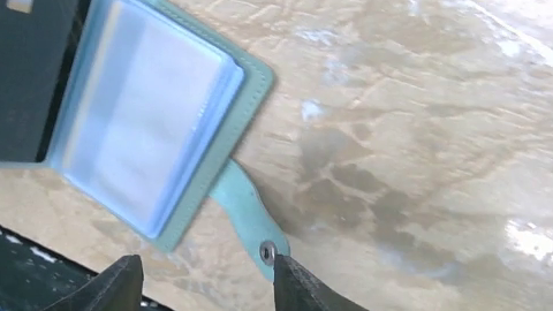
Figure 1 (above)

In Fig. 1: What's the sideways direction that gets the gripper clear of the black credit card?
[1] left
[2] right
2
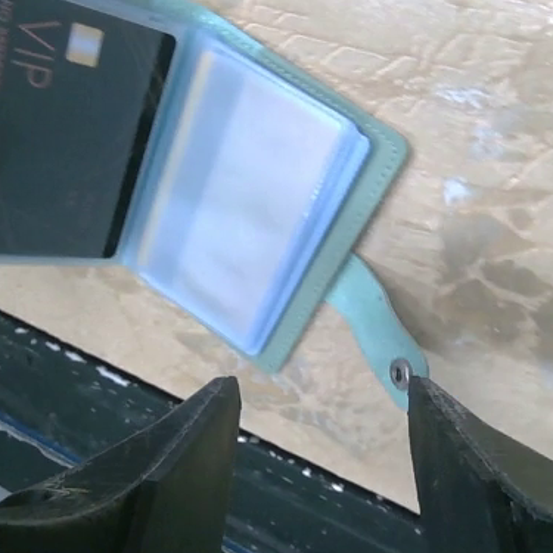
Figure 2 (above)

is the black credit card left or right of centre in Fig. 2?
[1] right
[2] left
2
